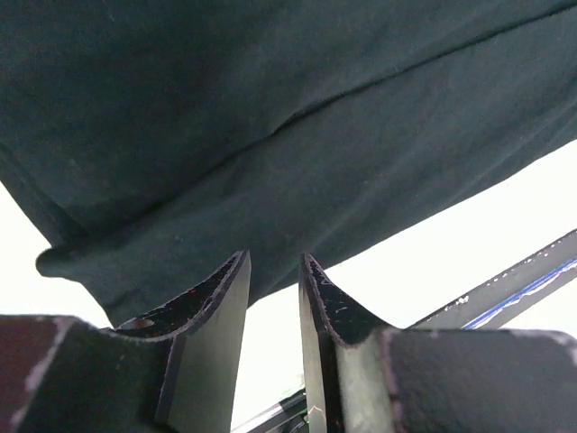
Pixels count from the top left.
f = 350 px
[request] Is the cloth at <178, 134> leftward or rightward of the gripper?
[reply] left
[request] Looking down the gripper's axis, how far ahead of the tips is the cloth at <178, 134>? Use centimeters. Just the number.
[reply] 5.3
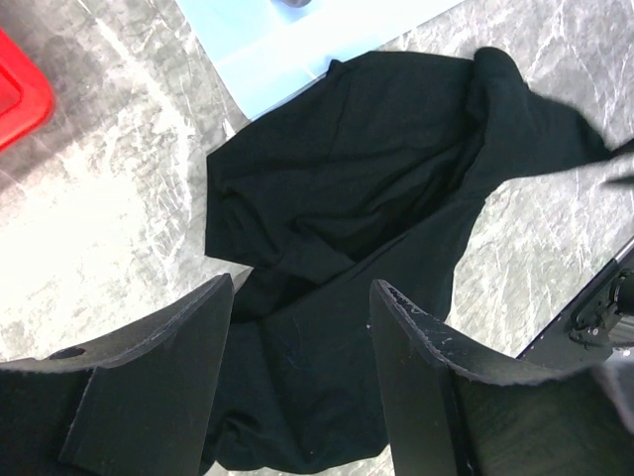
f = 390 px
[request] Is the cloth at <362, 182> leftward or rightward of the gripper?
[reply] right
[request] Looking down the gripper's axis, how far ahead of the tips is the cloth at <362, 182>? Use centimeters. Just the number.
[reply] 20.1
